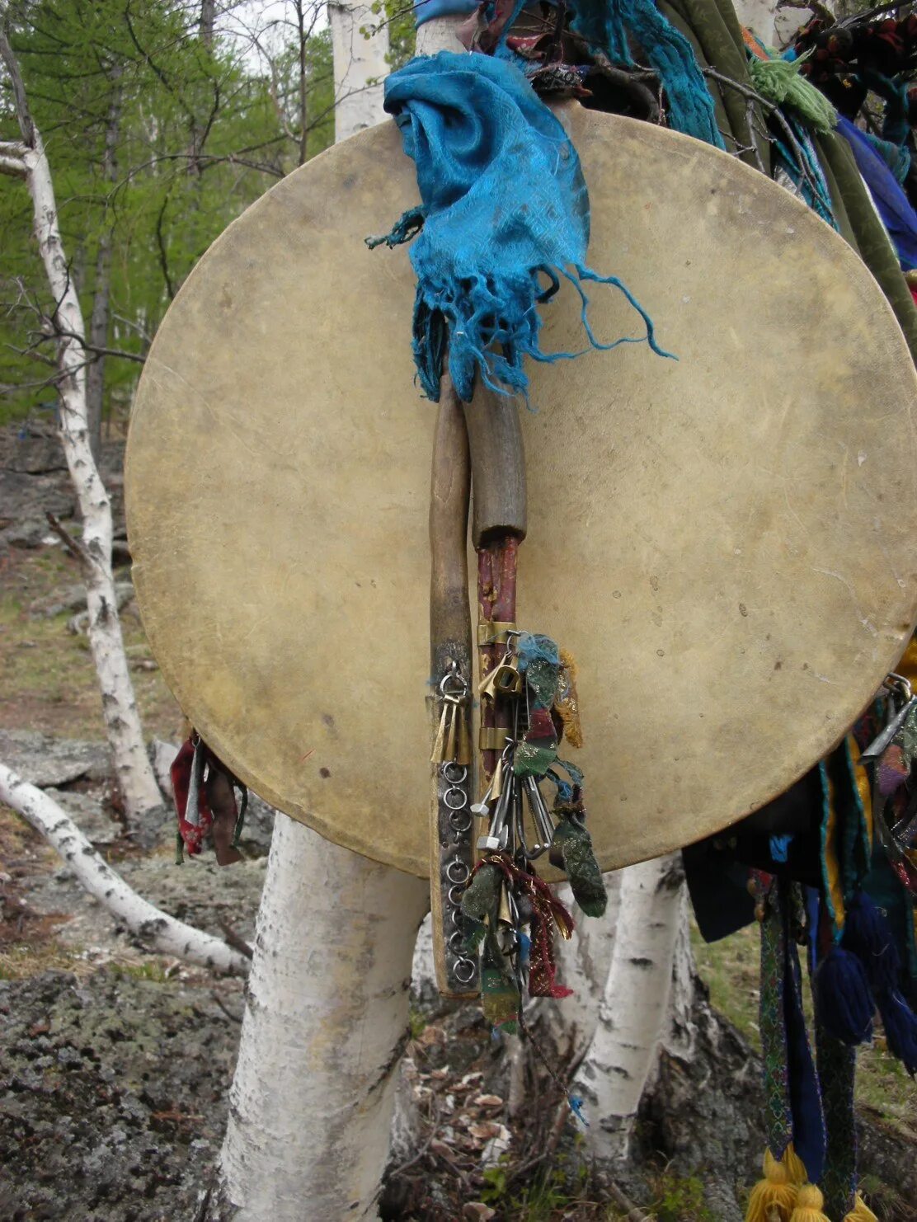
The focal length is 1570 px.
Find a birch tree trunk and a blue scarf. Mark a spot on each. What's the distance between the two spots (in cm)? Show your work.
Birch tree trunk: pixel (317, 980), depth ≈ 152.6 cm
Blue scarf: pixel (489, 220), depth ≈ 119.4 cm
Gap across the image ≈ 67.5 cm
Depth gap = 152.6 − 119.4 = 33.2 cm
Distance = √(gap across the image² + depth gap²) = √(67.5² + 33.2²) = 75.2 cm
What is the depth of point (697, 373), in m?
1.25
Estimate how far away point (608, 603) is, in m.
1.25
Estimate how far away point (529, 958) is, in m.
1.17
